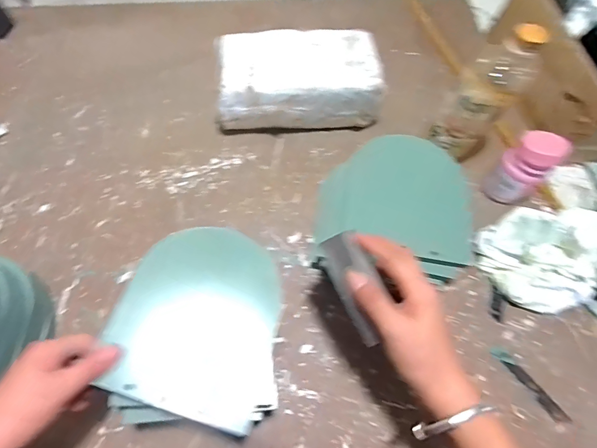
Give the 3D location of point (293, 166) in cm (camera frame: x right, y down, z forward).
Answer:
(-1.1, -8.8, 55.3)

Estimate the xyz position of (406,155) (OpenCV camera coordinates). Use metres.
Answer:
(0.148, -0.095, 0.518)

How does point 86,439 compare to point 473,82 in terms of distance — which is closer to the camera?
point 86,439

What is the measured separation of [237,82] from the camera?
1.596 feet

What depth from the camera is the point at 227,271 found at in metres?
0.355

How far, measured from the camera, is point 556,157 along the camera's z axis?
0.477 metres

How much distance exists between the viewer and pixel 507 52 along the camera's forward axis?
433mm

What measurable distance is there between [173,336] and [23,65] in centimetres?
64.1

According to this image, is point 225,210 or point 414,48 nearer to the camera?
point 225,210

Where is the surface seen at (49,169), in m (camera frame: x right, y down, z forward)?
(-0.387, -0.084, 0.516)

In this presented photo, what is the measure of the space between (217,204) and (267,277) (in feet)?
0.664

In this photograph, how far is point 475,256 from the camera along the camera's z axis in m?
0.508

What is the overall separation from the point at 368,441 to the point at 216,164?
16.37 inches

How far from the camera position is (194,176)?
0.537m

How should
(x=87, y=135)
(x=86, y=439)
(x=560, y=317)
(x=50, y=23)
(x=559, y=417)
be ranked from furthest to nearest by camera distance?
(x=50, y=23) → (x=87, y=135) → (x=560, y=317) → (x=559, y=417) → (x=86, y=439)

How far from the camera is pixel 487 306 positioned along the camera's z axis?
0.488m

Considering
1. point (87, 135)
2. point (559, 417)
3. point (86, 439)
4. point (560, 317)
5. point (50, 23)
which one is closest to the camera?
point (86, 439)

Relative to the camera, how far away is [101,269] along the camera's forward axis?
0.463 meters

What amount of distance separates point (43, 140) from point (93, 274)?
25.8 centimetres

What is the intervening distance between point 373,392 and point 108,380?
0.946 feet

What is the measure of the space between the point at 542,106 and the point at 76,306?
76.0 centimetres

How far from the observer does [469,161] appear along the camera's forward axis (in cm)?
59.4

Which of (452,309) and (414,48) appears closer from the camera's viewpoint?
(452,309)
